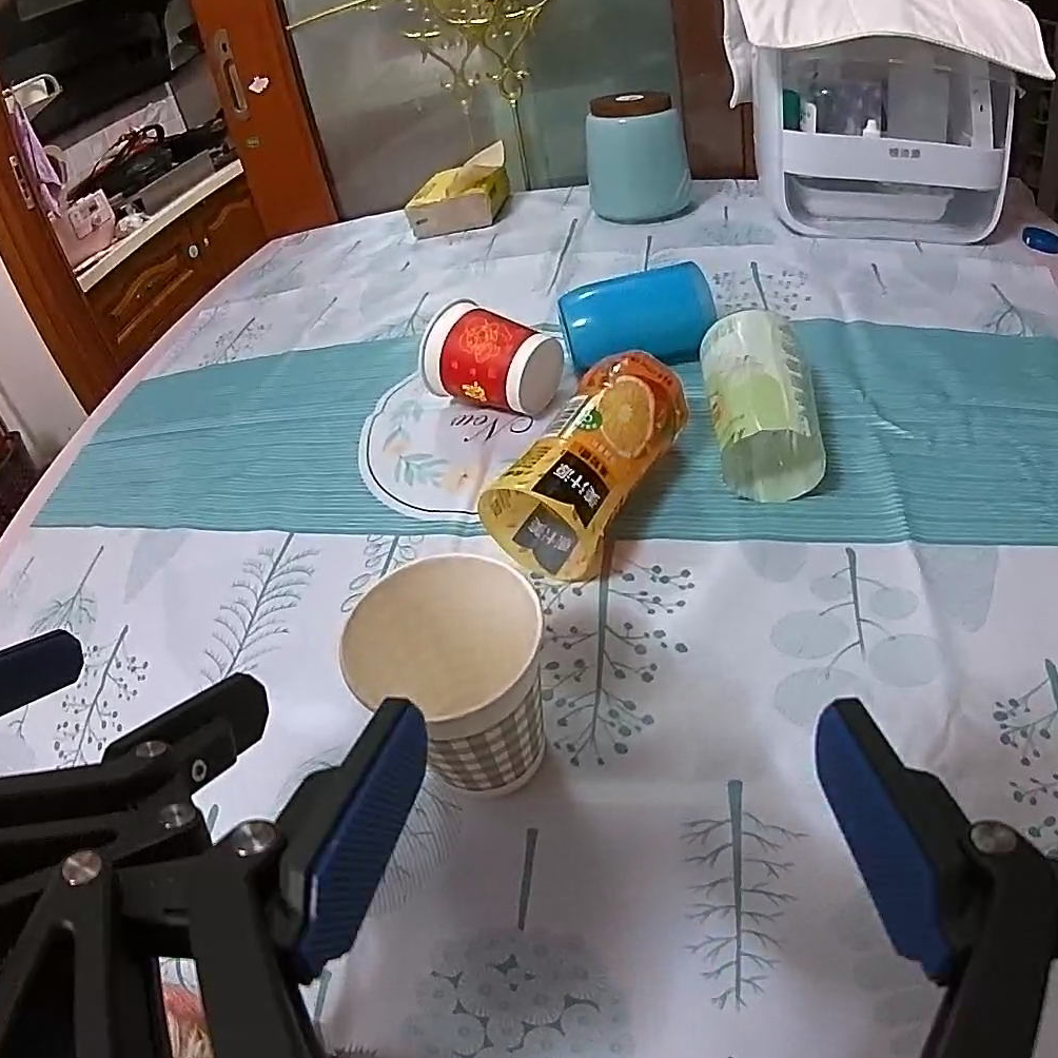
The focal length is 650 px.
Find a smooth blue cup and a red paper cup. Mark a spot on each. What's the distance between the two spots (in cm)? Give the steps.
Smooth blue cup: pixel (662, 311), depth ≈ 41.7 cm
Red paper cup: pixel (487, 358), depth ≈ 39.3 cm
Difference across the image ≈ 11.9 cm
Depth difference = 41.7 - 39.3 = 2.4 cm
Straight-line distance = √(difference across the image² + depth difference²) = √(11.9² + 2.4²) = 12.1 cm
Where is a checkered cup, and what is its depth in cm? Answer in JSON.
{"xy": [446, 634], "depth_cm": 23.6}
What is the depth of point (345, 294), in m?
0.623
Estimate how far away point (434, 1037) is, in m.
0.187
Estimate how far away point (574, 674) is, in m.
0.297
